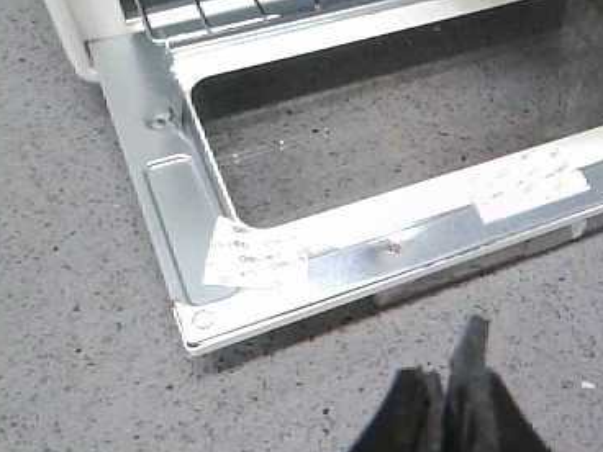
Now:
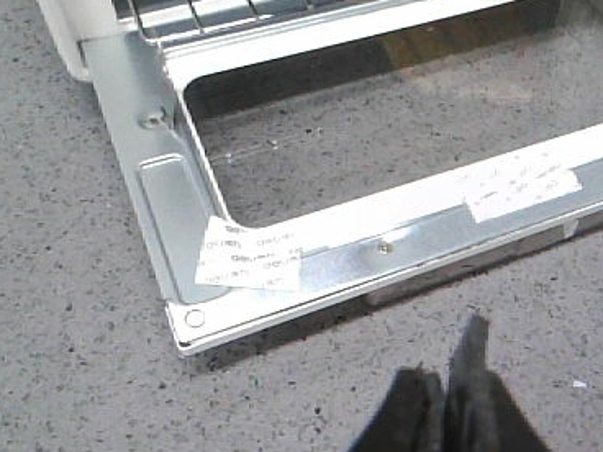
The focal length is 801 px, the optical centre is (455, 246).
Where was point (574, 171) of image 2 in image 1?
[582, 171]
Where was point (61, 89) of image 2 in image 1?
[68, 89]
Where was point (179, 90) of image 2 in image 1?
[186, 91]
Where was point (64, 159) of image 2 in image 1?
[71, 160]
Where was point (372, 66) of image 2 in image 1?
[379, 66]
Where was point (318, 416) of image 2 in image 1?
[326, 417]
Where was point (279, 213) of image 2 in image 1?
[286, 214]
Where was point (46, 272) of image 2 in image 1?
[53, 273]
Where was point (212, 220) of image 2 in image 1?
[219, 220]
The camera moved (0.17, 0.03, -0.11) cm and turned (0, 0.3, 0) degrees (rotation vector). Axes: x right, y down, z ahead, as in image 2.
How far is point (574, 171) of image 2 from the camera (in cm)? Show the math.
Same point in image 1: (582, 171)
Lens distortion: small
Corrected for the turn = (582, 171) rotated by (0, -0.3, 0) degrees = (578, 171)
Disparity in x = 578 − 574 = 4 px, too small to triangulate
Depth by eye ≈ 34.6 cm
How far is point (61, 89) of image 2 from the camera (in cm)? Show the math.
Same point in image 1: (68, 89)
Lens distortion: small
Corrected for the turn = (68, 89) rotated by (0, -0.3, 0) degrees = (63, 89)
Disparity in x = 63 − 61 = 2 px, too small to triangulate
Depth by eye ≈ 39.9 cm
